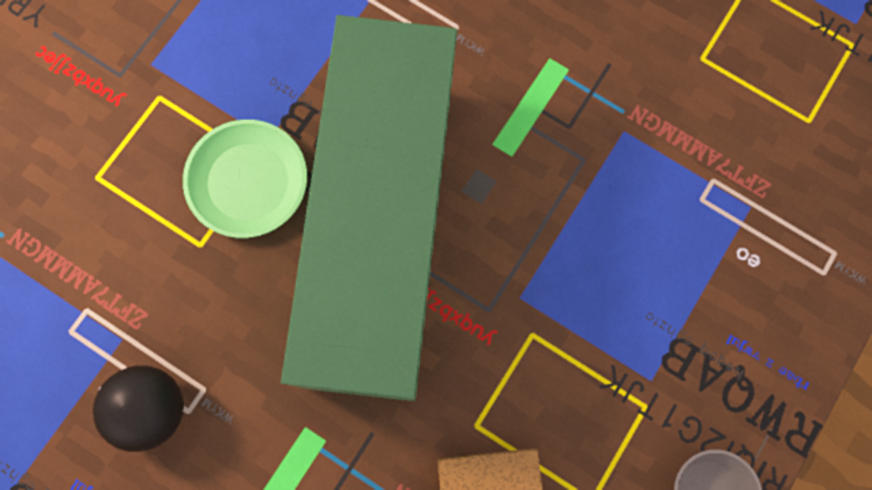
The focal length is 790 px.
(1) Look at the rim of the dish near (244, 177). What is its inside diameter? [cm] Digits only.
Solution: 8
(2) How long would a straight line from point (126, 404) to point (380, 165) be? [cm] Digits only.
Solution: 22
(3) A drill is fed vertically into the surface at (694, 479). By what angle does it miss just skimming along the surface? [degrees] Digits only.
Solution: 90
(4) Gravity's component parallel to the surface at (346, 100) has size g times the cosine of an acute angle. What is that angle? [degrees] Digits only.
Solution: 90
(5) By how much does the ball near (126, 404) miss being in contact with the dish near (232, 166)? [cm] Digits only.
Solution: 10
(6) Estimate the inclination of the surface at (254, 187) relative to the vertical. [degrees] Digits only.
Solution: 90
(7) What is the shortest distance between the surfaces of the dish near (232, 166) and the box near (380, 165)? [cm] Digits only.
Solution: 2
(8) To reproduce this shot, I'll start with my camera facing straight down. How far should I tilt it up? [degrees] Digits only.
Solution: 12
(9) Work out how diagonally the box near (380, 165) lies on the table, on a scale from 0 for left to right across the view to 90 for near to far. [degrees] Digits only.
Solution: 84
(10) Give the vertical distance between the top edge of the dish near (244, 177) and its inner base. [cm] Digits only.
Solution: 1
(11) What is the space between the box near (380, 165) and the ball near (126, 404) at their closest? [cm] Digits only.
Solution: 8
